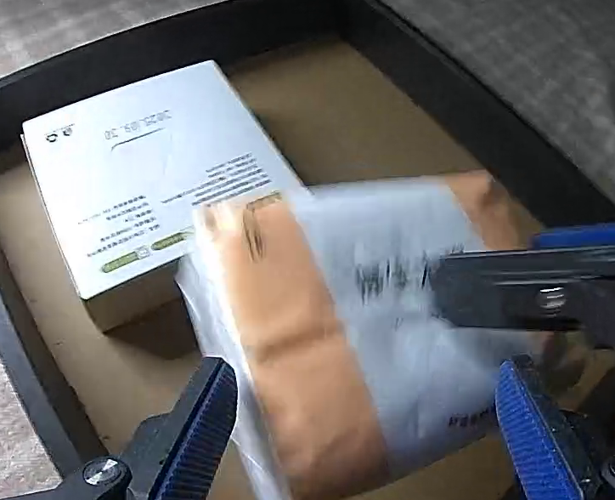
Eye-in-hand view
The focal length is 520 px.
From the camera's point of view, which is nearer: the surface at (x=239, y=240) or the surface at (x=131, y=465)?
Answer:
the surface at (x=131, y=465)
Calculate the distance from the surface at (x=427, y=121) to the surface at (x=239, y=240). (in m)
Answer:
approx. 0.294 metres
I want to know how far the surface at (x=276, y=298) is from the surface at (x=190, y=50). (in m)
Answer:
approx. 0.280 metres
Guess how far the surface at (x=276, y=298) is from the lens. (in m)
Answer:
approx. 0.122 metres
Where along the depth axis is the surface at (x=427, y=121), counting from the camera in m?
Answer:
approx. 0.382 metres
How much is the distance from the surface at (x=344, y=57) to the surface at (x=131, y=465) in m?
Answer:
approx. 0.383 metres
From the camera's point of view, how much farther is the surface at (x=190, y=50) than the surface at (x=436, y=372) in m?
Answer:
approx. 0.222 metres
